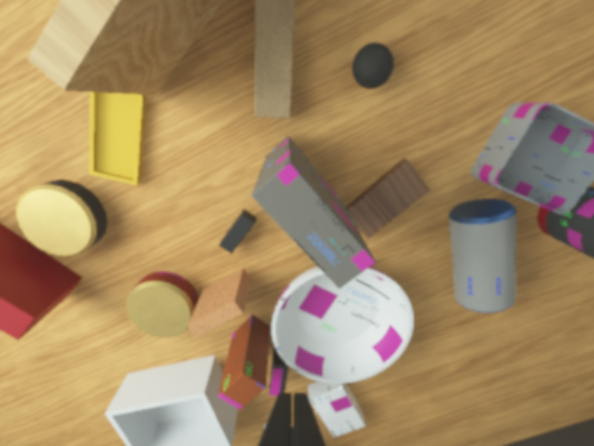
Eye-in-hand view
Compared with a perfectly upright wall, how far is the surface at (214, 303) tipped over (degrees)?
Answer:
1 degree
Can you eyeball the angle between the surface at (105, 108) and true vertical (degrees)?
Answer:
88 degrees
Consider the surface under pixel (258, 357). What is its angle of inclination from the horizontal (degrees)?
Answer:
90 degrees
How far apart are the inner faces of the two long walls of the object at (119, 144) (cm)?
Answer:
4.3 centimetres
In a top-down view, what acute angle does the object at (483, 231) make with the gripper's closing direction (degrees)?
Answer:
74 degrees
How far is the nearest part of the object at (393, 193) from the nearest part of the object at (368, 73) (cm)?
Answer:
8.2 centimetres
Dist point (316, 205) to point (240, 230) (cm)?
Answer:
18.9 centimetres
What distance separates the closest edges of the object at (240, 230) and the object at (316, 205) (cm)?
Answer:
5.8 centimetres
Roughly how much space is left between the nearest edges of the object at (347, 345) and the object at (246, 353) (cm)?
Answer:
1.0 centimetres
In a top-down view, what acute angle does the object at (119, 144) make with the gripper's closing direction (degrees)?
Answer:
77 degrees
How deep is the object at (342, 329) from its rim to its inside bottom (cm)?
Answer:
4.4 centimetres
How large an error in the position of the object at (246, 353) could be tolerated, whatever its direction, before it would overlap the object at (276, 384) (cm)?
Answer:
2.3 centimetres
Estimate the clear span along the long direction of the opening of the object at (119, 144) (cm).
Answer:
8.6 centimetres
